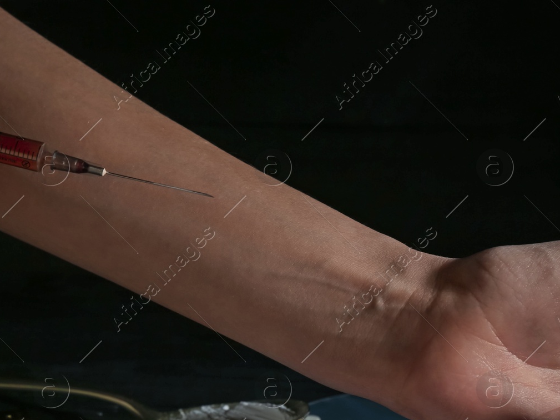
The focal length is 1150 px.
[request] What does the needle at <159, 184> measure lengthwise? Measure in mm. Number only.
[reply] 36
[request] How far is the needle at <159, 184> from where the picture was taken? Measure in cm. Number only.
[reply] 38.5
